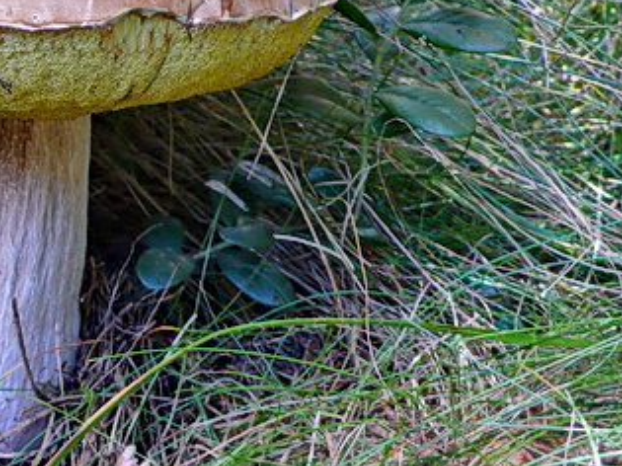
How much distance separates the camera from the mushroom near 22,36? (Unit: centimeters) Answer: approx. 30.4 cm
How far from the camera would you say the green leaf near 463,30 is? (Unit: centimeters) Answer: approx. 38.9 cm
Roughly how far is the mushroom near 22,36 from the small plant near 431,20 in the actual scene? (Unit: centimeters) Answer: approx. 13.2 cm
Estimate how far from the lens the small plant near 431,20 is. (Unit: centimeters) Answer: approx. 39.4 cm
